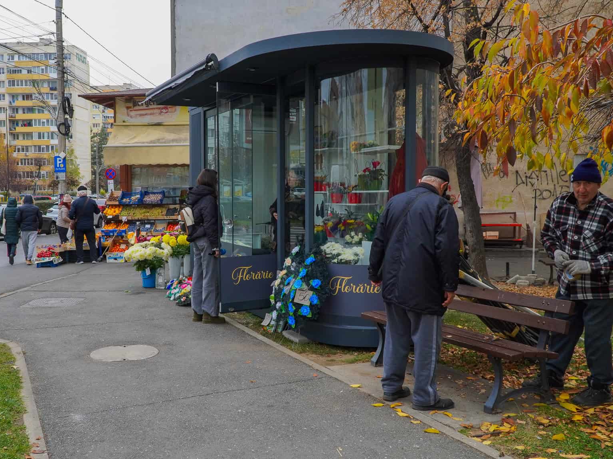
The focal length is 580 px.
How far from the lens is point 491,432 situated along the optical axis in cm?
414

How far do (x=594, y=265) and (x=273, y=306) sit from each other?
11.8 ft

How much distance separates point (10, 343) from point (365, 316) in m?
4.05

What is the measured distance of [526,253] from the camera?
16591mm

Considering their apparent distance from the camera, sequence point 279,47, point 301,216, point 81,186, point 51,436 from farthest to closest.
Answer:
point 81,186, point 301,216, point 279,47, point 51,436

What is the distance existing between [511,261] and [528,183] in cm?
358

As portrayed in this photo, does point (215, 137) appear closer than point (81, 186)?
Yes

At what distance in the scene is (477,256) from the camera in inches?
426

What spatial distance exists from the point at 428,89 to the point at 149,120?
45.5 ft

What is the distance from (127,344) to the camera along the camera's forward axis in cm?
657

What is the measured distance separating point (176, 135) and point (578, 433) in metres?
15.9

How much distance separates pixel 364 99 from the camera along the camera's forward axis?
6.45 m

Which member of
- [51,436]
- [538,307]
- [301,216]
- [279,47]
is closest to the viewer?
[51,436]

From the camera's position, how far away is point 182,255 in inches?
406

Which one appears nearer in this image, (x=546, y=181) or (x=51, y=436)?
(x=51, y=436)

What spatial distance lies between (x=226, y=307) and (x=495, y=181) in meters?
12.9

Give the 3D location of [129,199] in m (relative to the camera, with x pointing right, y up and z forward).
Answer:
(-4.74, 0.82, 15.41)

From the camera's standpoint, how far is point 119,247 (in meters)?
15.4

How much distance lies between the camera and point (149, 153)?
17.6 metres

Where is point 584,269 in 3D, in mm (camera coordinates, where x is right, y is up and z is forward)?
(2111, -309, 4579)

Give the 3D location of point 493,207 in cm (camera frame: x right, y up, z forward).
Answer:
(561, 67, 1796)

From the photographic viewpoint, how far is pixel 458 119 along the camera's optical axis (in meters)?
5.72
